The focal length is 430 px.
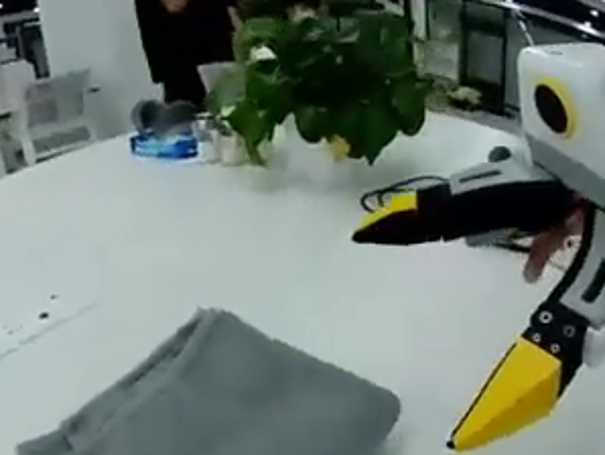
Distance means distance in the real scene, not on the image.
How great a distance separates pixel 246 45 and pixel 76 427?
0.672 m

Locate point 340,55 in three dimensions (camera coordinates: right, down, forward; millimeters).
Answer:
(73, -263, 628)

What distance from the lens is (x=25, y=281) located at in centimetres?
42.3

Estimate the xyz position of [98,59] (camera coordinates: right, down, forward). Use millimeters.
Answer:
(-1274, -1228, 2585)

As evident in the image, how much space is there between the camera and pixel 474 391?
0.332 metres

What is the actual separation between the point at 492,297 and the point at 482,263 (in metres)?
0.082

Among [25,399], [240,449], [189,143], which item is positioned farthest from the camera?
[189,143]

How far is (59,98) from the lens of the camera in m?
2.397

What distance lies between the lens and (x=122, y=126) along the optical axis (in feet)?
8.906

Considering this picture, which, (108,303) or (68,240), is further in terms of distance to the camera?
(68,240)

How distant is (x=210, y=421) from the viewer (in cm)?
23.2

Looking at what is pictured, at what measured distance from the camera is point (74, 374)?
0.300 meters

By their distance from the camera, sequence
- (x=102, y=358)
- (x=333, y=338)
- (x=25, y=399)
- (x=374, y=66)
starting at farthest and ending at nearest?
(x=374, y=66)
(x=333, y=338)
(x=102, y=358)
(x=25, y=399)

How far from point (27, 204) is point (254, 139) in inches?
16.27

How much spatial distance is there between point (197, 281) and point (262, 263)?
81mm

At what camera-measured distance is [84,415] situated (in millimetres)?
228

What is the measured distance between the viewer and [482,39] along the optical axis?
5623 mm

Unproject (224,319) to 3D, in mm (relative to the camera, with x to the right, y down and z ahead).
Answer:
(-58, 68, 310)

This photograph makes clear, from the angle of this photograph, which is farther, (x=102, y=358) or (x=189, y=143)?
(x=189, y=143)

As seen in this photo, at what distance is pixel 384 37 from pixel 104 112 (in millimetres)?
2510

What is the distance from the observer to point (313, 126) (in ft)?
2.131

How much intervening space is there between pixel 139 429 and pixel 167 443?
0.070ft

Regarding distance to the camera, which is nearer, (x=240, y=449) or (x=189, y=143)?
(x=240, y=449)
